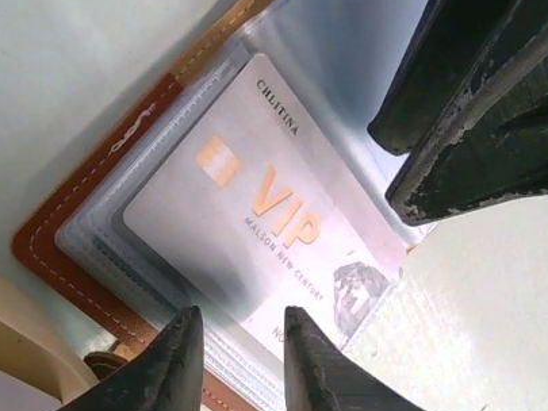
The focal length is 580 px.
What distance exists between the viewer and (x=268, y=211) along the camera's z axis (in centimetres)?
15.4

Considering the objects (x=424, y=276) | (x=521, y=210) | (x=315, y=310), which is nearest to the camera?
(x=315, y=310)

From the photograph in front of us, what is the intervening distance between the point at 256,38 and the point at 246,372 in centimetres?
9.1

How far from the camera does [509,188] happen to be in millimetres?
141

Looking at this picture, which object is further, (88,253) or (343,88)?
(343,88)

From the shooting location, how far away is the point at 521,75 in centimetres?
11.1

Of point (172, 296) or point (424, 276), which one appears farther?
point (424, 276)

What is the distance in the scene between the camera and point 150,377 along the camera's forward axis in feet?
0.303

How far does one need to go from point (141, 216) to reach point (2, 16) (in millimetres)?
51

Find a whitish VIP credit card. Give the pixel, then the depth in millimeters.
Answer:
[268, 211], 154 millimeters

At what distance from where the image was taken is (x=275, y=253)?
158 millimetres

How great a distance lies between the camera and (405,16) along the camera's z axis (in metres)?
0.180

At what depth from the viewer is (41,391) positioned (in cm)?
12.6

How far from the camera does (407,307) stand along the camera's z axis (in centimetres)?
21.7

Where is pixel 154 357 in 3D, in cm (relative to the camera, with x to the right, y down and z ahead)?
(-2.2, 2.8, 10.3)

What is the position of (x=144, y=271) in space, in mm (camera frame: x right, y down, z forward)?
(-31, 16, 137)

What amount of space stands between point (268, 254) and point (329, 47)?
0.061 meters
